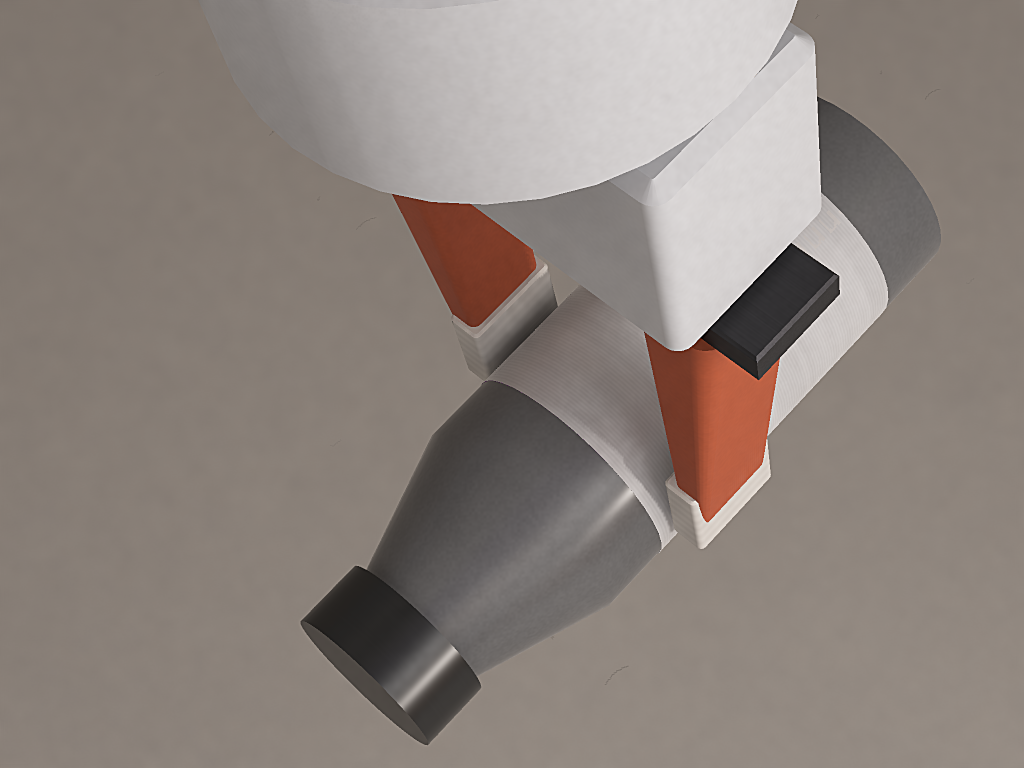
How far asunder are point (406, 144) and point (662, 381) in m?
0.086

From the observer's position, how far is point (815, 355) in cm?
38.2

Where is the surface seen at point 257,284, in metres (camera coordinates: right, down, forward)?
(-0.114, -0.045, 0.988)

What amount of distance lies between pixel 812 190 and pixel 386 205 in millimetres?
752

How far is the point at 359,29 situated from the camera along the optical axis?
0.748 ft

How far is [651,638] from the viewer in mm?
825

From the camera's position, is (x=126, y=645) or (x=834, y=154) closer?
(x=834, y=154)

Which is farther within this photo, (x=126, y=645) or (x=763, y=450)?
(x=126, y=645)

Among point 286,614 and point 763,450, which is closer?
point 763,450

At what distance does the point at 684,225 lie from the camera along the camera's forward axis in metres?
0.265

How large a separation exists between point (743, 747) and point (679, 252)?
54.0cm

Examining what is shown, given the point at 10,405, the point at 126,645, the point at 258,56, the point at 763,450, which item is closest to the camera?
the point at 258,56

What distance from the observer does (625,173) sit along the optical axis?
0.259m

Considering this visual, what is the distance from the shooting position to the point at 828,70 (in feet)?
3.669

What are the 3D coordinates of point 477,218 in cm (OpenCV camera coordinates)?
(-0.6, -2.7, 35.6)

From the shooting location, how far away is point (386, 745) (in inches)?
30.98

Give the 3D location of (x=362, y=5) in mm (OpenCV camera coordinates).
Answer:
(-15, -38, 224)

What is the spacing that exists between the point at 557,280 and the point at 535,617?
628mm

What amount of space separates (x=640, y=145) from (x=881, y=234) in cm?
14.1

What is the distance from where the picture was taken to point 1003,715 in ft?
2.612

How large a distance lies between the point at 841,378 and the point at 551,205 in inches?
26.38

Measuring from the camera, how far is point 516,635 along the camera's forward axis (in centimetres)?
36.8

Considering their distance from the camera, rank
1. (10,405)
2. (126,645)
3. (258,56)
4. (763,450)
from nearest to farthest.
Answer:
(258,56) → (763,450) → (126,645) → (10,405)
